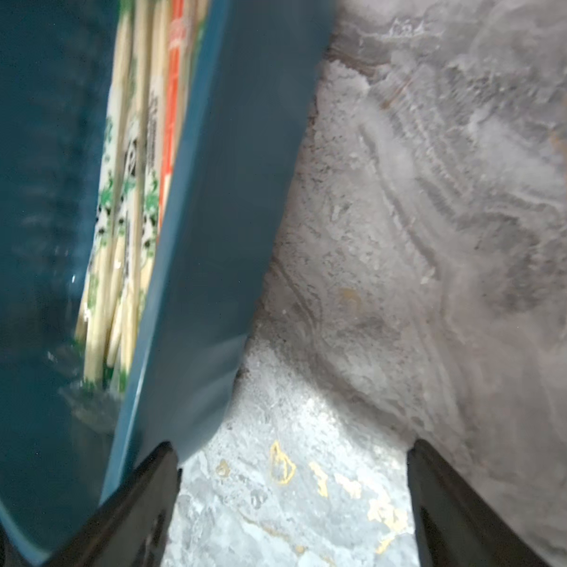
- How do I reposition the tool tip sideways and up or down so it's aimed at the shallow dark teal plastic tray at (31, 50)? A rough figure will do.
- 13 centimetres to the left, 11 centimetres up.
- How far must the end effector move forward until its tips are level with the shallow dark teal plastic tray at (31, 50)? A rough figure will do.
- 12 centimetres.
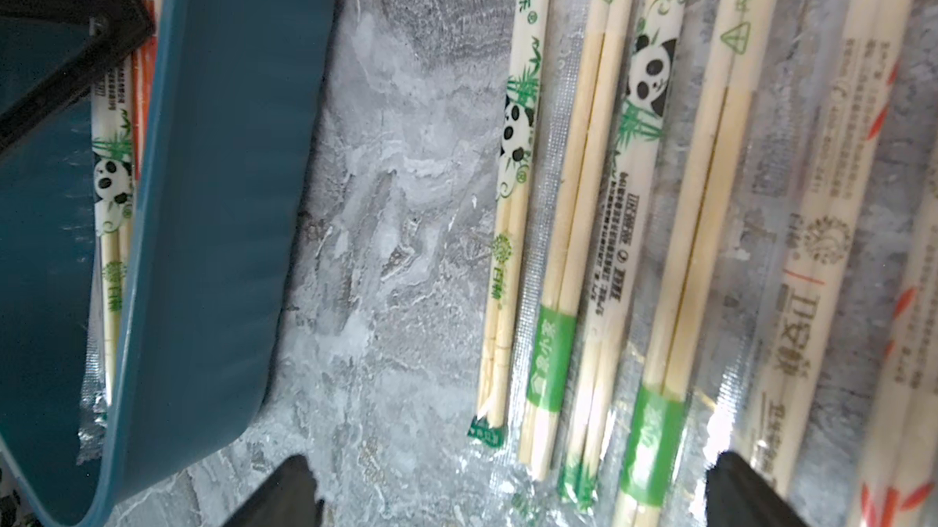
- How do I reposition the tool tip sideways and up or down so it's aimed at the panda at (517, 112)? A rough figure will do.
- 0 centimetres to the left, 4 centimetres up.
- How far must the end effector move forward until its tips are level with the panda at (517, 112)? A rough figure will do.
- 9 centimetres.
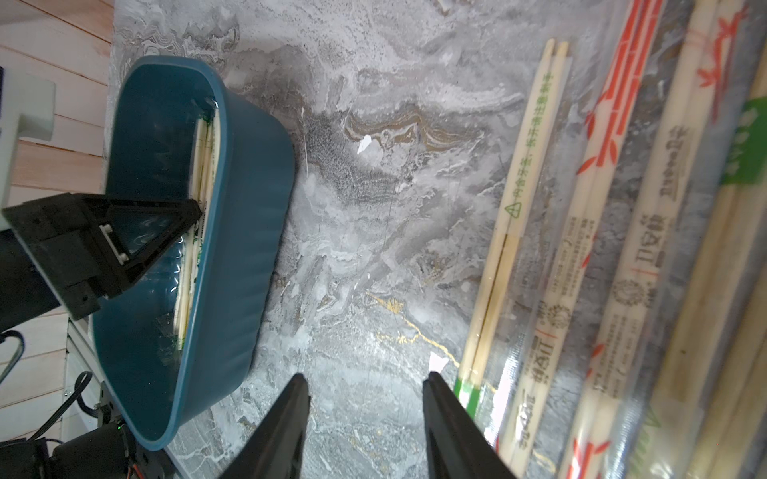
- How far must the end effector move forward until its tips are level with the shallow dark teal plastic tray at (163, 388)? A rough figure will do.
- 8 centimetres.
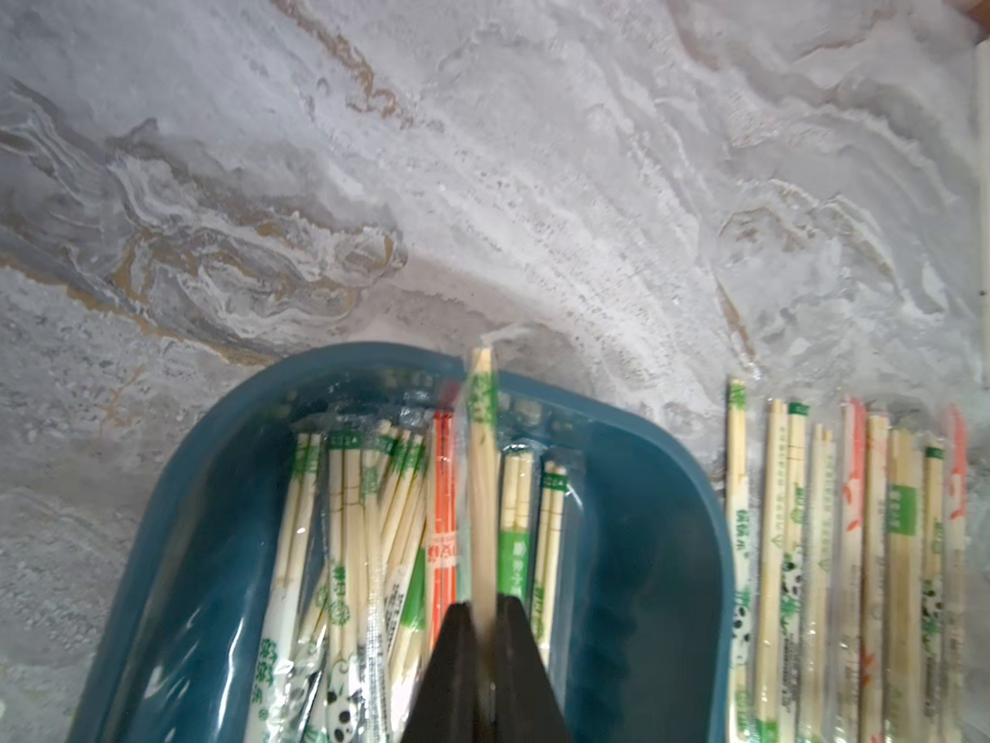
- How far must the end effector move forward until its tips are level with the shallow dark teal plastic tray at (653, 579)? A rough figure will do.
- 5 centimetres.
